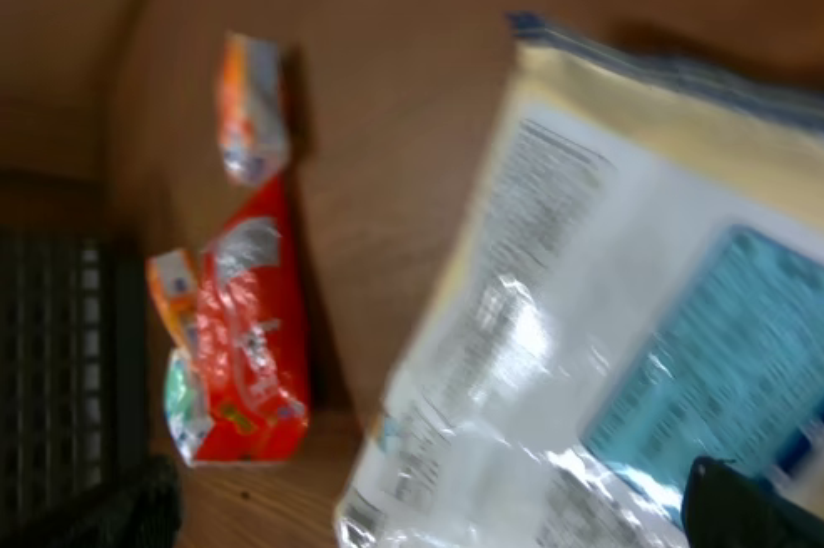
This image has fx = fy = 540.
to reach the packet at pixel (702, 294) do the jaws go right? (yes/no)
Yes
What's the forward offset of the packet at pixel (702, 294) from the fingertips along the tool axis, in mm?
45 mm
